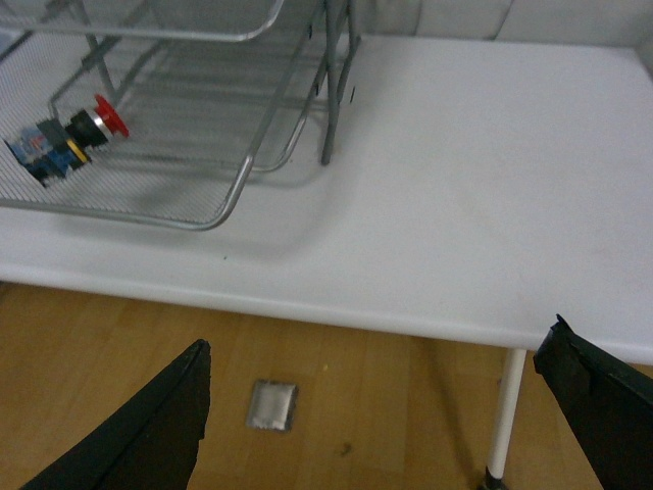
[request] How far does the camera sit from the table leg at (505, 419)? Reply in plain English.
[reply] The distance from the camera to the table leg at (505, 419) is 77.4 centimeters.
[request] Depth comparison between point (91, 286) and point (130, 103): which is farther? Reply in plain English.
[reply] Measured from the camera, the farther of point (91, 286) and point (130, 103) is point (130, 103).
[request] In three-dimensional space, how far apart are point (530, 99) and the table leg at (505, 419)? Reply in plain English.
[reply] In the real scene, point (530, 99) and the table leg at (505, 419) are separated by 58.6 centimeters, point to point.
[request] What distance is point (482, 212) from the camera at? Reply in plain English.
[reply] Looking through the camera, point (482, 212) is about 39.9 centimeters away.
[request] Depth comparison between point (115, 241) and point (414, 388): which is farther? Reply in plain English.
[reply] Comparing point (414, 388) and point (115, 241), the more distant object is point (414, 388).
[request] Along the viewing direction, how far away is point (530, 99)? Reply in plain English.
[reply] As far as I can tell, point (530, 99) is 50.7 centimeters from the camera.
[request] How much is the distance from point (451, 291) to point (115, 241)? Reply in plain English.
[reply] Measured in 3D, the distance from point (451, 291) to point (115, 241) is 31.5 centimeters.
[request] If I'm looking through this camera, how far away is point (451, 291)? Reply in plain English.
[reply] From where the picture was taken, point (451, 291) is about 34.7 centimeters away.
